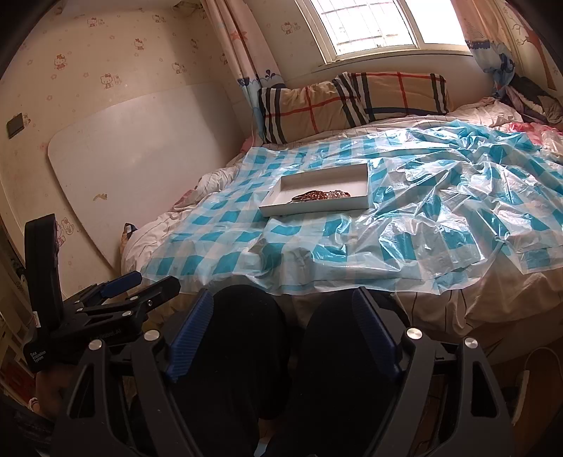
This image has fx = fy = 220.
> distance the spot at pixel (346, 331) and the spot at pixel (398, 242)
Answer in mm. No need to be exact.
170mm.
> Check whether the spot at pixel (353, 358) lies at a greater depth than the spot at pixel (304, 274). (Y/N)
N.
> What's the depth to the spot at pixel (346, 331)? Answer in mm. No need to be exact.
234mm.
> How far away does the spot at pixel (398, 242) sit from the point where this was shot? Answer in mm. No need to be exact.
313mm.
